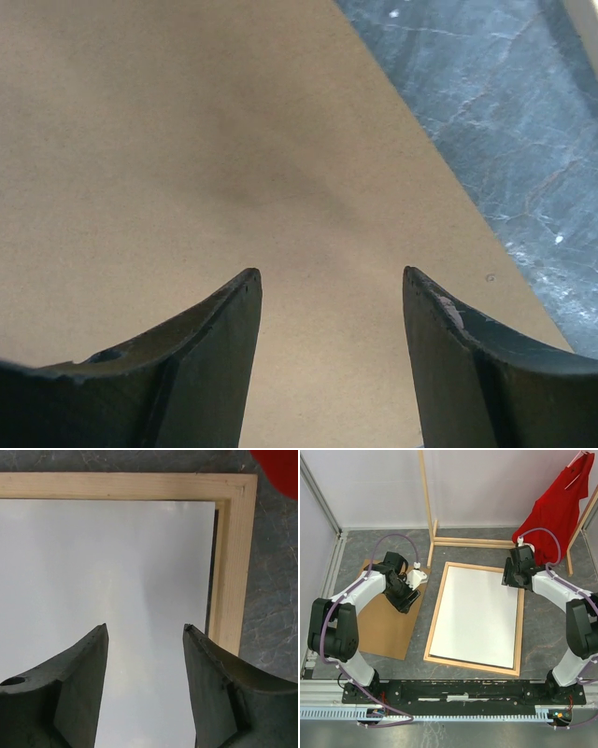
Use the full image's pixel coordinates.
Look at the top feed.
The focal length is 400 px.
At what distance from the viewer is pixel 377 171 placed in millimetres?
172

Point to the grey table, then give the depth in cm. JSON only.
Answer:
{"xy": [530, 168], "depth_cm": 16.6}

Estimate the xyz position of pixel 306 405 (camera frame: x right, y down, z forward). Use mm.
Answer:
(5, 118, 262)

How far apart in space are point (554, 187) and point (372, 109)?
0.09 metres

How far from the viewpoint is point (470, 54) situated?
0.474ft

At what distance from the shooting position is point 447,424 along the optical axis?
0.09 meters

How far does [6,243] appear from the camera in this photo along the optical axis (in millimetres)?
204

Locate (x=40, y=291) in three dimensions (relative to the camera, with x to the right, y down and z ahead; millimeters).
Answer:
(-133, 35, 220)

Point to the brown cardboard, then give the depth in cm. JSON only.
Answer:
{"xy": [119, 168], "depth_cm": 17.9}

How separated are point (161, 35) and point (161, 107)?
2.7 cm

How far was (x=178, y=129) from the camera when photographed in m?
0.17

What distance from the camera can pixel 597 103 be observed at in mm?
150

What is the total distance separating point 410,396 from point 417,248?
0.390ft

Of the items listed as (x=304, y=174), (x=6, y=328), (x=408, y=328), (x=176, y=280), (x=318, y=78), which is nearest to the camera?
(x=408, y=328)

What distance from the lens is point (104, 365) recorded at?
0.221 feet

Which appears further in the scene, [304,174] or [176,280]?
[176,280]

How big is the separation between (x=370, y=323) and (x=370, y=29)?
0.483ft

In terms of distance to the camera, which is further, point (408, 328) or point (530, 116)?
point (530, 116)

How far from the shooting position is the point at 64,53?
15.5 centimetres
